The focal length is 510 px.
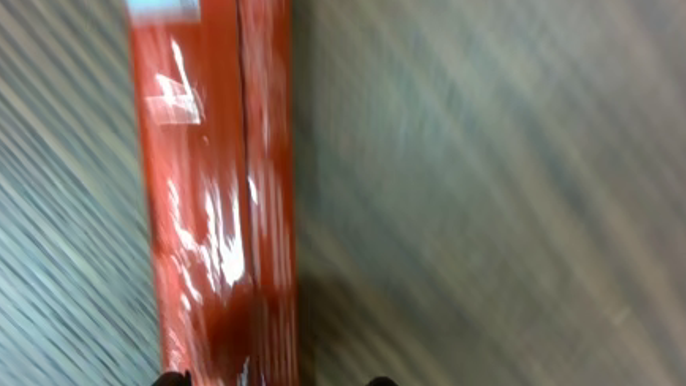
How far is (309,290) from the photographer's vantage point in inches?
4.30

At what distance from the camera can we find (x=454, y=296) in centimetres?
11.3

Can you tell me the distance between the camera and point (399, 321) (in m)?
0.113

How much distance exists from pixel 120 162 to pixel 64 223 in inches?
0.72

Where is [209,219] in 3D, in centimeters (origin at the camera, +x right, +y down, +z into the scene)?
(-2.6, 0.5, 9.6)

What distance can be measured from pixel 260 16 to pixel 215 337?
0.062m

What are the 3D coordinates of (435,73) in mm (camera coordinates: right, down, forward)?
(18, -23, 104)

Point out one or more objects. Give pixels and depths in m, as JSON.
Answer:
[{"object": "red packet", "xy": [215, 200], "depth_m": 0.096}]

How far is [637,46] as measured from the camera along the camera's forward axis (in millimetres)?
107

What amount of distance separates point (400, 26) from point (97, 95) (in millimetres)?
61

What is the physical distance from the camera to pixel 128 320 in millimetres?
106

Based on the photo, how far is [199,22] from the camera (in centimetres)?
9.1

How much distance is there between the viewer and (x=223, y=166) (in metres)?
0.095

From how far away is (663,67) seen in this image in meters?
0.108

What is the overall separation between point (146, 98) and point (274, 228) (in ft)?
0.113
